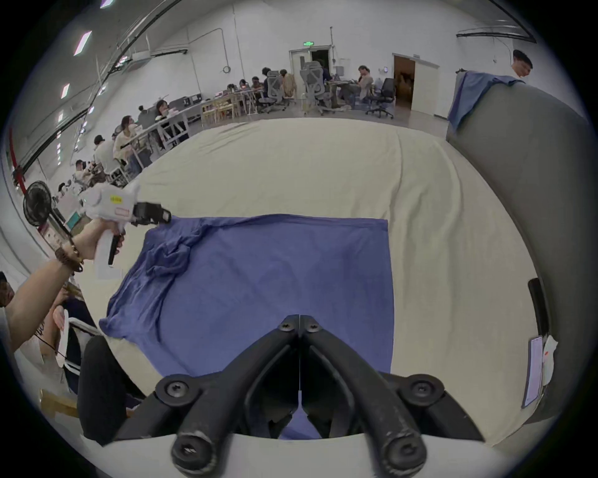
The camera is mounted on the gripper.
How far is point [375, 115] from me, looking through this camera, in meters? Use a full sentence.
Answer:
Seen from the camera, point [375, 115] lies at a depth of 3.193 meters.
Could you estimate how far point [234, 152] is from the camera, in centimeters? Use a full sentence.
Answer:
The z-distance from the camera to point [234, 152] is 68.2 centimeters.
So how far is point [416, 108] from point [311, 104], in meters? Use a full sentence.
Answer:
Point [311, 104] lies at a distance from point [416, 108] of about 4.425 meters.
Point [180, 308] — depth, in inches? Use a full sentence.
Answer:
From where the picture was taken, point [180, 308] is about 10.0 inches away.
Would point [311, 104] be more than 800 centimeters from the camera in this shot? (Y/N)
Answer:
N
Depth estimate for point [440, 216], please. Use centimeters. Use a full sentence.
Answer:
In camera coordinates, point [440, 216] has a depth of 33.8 centimeters.
